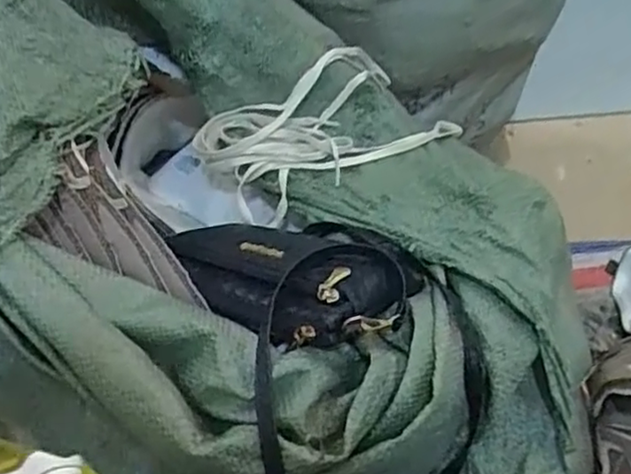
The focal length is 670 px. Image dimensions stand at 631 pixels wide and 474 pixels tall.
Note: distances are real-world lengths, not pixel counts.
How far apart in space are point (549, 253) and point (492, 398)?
0.468ft

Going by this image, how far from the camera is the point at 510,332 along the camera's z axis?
48.3cm

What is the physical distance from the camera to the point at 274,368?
1.409ft

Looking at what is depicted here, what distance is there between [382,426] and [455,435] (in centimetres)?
9.8

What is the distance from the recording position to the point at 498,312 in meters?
0.491

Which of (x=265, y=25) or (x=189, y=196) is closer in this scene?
(x=265, y=25)

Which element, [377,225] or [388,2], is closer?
[377,225]

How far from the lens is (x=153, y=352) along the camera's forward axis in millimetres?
454

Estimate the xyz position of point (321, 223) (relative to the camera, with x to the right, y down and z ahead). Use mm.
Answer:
(5, -12, 565)

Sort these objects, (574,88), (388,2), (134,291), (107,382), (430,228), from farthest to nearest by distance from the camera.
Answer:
(574,88) → (388,2) → (430,228) → (134,291) → (107,382)

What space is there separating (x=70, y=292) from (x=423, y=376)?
0.240 meters

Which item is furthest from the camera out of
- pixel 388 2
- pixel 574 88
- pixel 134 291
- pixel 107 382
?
pixel 574 88

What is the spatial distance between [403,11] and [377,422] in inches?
19.69

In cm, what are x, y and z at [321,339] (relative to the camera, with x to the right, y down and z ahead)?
(0.4, 6.6, 43.3)

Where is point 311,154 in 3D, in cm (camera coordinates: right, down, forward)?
(-0.4, -7.5, 61.4)

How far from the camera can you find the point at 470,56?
31.60 inches

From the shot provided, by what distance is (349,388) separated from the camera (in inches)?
17.70

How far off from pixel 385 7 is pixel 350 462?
51.7 cm

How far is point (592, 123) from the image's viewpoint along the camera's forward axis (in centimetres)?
134.8

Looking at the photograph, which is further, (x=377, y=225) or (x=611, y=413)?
(x=611, y=413)

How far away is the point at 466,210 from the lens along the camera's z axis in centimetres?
54.6

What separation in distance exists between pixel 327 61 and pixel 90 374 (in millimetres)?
347

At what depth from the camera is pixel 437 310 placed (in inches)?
18.26
